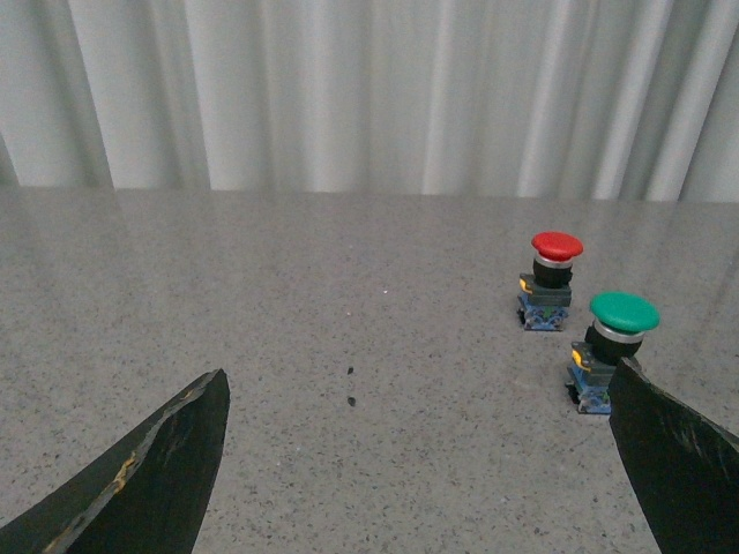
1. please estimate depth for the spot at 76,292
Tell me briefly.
42.6 cm.
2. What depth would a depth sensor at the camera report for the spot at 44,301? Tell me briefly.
Looks like 41.1 cm.
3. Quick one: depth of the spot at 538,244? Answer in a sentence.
The camera is 35.7 cm from the spot at 538,244.
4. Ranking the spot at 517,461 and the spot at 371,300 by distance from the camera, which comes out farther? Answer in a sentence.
I'd go with the spot at 371,300.
